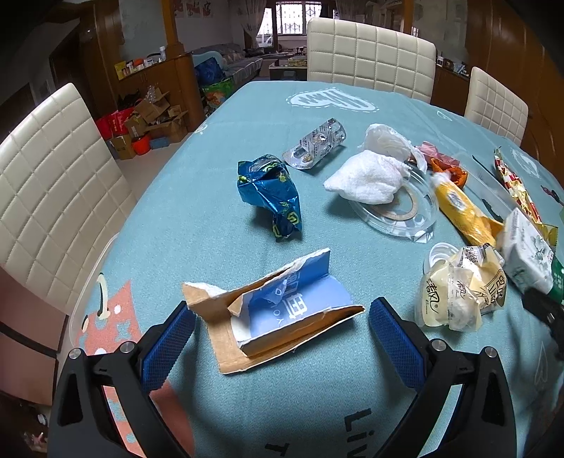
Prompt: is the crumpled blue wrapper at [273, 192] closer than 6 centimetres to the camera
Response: No

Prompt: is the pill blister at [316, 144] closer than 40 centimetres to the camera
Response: Yes

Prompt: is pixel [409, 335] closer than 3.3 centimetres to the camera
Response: No

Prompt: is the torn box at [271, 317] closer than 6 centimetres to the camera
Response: No

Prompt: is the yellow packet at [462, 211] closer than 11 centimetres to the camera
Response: No

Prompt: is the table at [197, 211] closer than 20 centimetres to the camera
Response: Yes

